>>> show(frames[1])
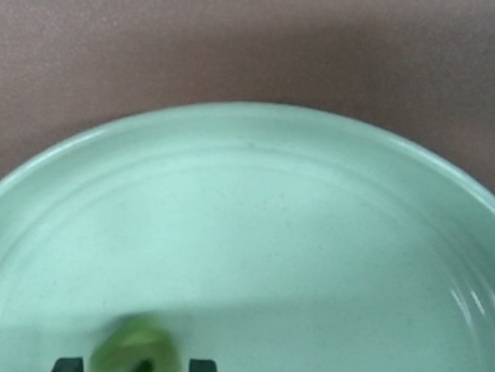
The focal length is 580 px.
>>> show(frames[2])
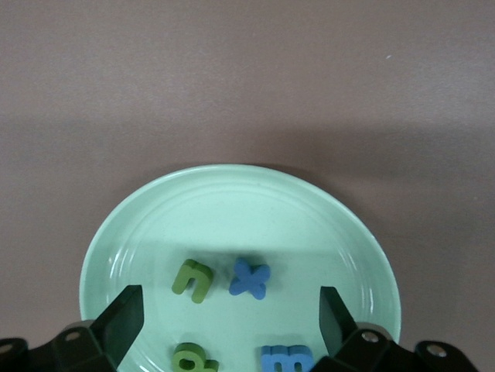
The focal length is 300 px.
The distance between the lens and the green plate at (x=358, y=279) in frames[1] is 17.9 cm.
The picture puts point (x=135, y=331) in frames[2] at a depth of 14.2 cm.
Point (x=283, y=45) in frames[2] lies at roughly 17.2 cm from the camera.
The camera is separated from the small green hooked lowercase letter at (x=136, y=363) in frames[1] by 17.7 cm.
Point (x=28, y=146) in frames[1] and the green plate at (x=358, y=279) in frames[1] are 10.7 cm apart.
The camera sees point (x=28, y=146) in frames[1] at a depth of 16.7 cm.
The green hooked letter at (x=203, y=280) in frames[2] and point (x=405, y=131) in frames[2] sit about 15.7 cm from each other.
